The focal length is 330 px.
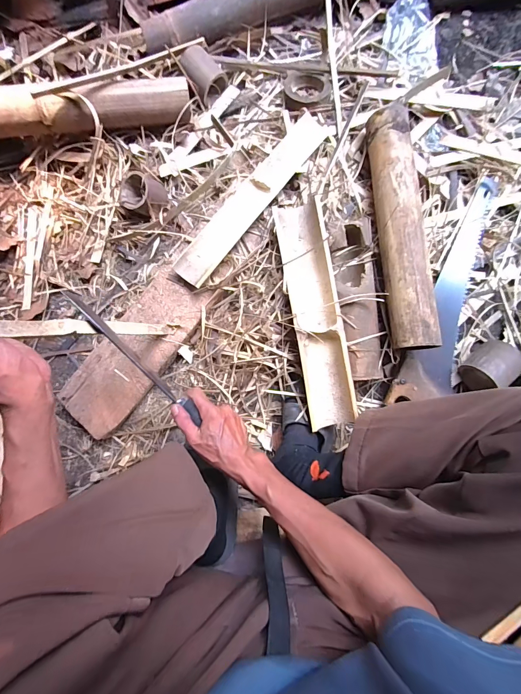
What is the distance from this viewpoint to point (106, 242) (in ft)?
2.224

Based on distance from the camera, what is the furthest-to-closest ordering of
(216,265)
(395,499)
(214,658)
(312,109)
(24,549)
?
(312,109) > (216,265) > (395,499) > (214,658) > (24,549)

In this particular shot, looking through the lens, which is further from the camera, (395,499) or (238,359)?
(238,359)

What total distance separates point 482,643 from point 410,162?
0.653 meters

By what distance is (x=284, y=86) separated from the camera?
2.191ft

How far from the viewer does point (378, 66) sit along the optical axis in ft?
2.174

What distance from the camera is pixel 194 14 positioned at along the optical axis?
657 millimetres

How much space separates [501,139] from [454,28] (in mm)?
291

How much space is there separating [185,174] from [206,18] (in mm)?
305

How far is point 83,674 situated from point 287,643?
0.221m

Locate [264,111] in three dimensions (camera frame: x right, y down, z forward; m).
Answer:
(0.008, -0.485, 0.688)

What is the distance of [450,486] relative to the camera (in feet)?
1.170

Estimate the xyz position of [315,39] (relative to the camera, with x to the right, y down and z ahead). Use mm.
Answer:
(114, -644, 699)

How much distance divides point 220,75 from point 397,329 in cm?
61.2

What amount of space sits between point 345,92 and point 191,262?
0.464 m

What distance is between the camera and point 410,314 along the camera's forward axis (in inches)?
21.52

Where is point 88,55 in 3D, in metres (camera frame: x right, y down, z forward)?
(-0.375, -0.635, 0.728)

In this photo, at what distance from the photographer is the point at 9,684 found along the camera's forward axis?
14.1 cm

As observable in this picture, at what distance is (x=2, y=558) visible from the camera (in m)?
0.186

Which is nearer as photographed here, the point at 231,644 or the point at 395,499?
the point at 231,644

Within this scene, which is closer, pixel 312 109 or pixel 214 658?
pixel 214 658

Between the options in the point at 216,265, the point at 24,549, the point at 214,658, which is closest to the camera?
the point at 24,549

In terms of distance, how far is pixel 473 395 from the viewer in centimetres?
40.6
